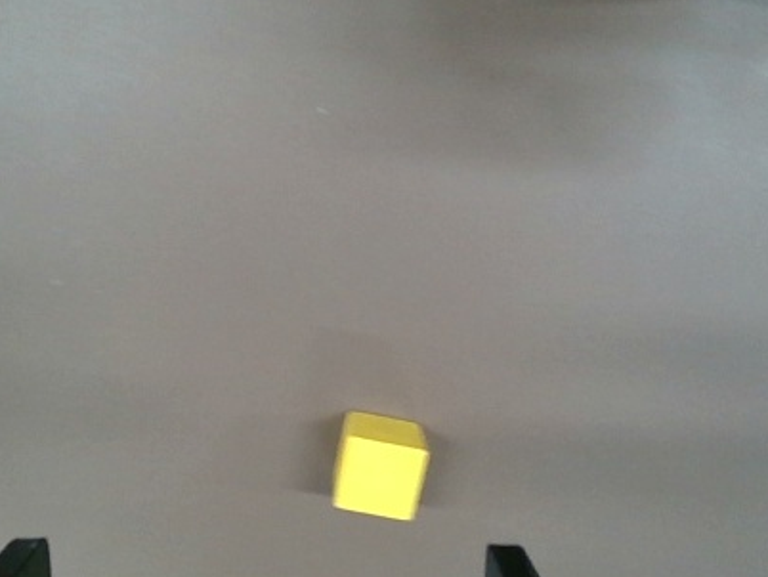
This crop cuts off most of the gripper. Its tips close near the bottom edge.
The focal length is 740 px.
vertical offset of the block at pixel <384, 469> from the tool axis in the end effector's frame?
0.085 meters down
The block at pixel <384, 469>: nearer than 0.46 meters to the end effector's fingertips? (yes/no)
yes
